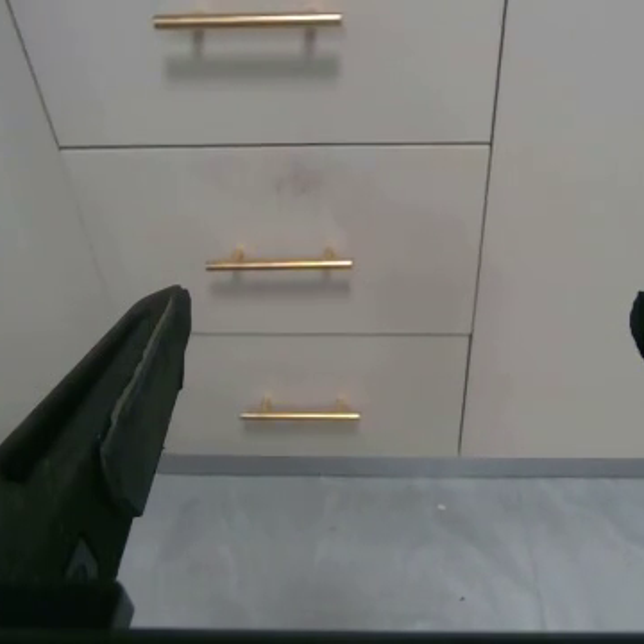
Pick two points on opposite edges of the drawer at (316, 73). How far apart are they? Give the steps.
True size: about 40.1 cm
Edges: (36, 73), (494, 73)
Apparent size = 494 - 36 = 458 px
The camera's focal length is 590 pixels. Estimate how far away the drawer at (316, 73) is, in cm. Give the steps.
Distance from the camera = focal length * true size / apparent size = 590 * 40.1 / 458 = 51.7 cm
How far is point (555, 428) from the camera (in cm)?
80.6
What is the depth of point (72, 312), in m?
0.697
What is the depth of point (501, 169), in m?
0.559
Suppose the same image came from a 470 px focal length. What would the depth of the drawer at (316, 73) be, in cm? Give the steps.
Distance from the camera = focal length * true size / apparent size = 470 * 40.1 / 458 = 41.2 cm
